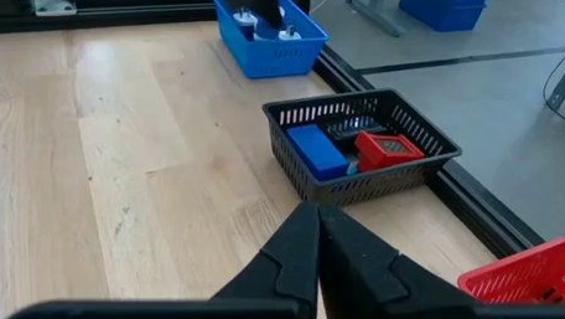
Question: does the spot at [550, 129] sit further than 170 cm away from the lens
(Y/N)
Answer: Y.

Question: Estimate depth: the spot at [217, 196]. Roughly is fine.
Answer: About 36 cm.

Question: The spot at [213, 109] — depth? Roughly is fine.
Answer: About 45 cm.

Question: How long would a straight line from the spot at [550, 129] to the spot at [217, 196] be? Roughly is fine.
Answer: About 238 cm.

Question: Is the spot at [81, 81] or the spot at [17, 117] the nearer one?
Answer: The spot at [17, 117].

Question: How far away from the viewer does the spot at [41, 113] sit? Roughly is fine.
Answer: About 40 cm.

Question: Camera distance of the spot at [41, 257]? Roughly is fine.
Answer: About 29 cm.

